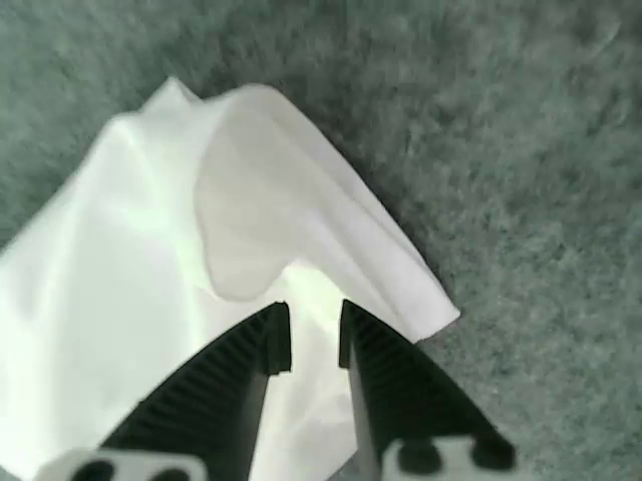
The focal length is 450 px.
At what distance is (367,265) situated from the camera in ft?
0.56

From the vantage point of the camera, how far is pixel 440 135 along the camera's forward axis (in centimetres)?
16.9

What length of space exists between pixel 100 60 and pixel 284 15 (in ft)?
0.22

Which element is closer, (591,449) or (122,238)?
(122,238)

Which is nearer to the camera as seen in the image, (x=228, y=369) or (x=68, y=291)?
(x=228, y=369)

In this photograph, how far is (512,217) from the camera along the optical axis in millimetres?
179

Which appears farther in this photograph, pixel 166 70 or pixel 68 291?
pixel 68 291

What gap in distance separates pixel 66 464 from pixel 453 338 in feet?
0.52

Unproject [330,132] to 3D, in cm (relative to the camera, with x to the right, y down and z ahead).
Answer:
(0.4, -4.1, 16.9)

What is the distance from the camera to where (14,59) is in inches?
6.38

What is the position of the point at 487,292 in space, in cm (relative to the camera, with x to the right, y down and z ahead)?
(7.0, 2.1, 18.8)

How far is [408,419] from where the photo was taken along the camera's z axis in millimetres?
86

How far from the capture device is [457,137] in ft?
0.56

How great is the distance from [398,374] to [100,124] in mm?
141

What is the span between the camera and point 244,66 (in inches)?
6.39

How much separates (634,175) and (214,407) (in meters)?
0.17

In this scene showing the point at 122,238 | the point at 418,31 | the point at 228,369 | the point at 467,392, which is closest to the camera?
the point at 228,369

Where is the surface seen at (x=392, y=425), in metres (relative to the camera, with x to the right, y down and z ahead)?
(0.014, 0.034, 0.085)

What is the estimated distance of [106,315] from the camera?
0.19 meters

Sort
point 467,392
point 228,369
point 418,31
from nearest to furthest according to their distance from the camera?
point 228,369
point 418,31
point 467,392

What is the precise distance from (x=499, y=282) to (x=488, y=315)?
1.5 cm

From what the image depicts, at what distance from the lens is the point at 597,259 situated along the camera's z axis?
18.4 centimetres

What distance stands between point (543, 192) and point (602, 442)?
0.413ft
